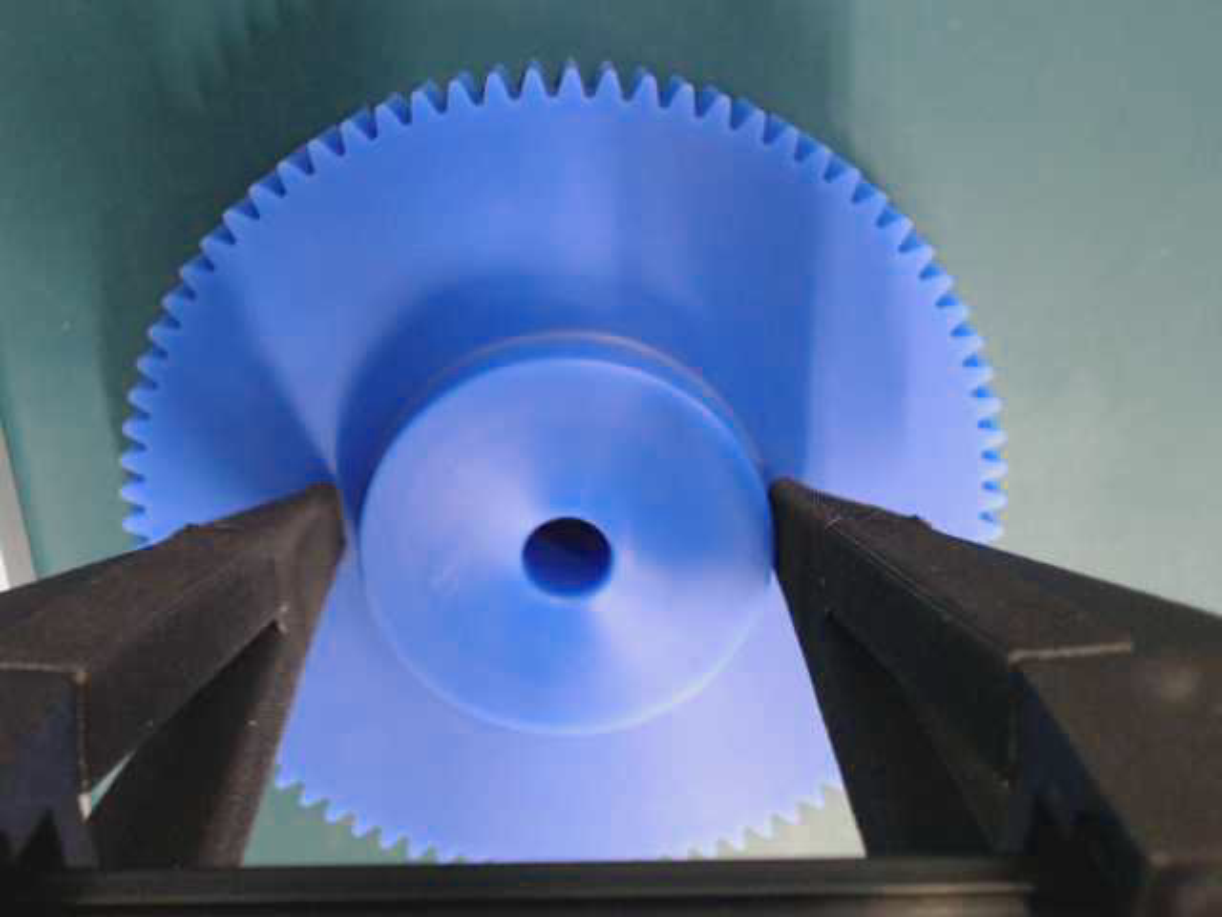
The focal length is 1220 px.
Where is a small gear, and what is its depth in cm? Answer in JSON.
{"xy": [554, 459], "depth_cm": 16.0}
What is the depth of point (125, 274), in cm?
17.6
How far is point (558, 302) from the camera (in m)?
0.161
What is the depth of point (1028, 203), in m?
0.176
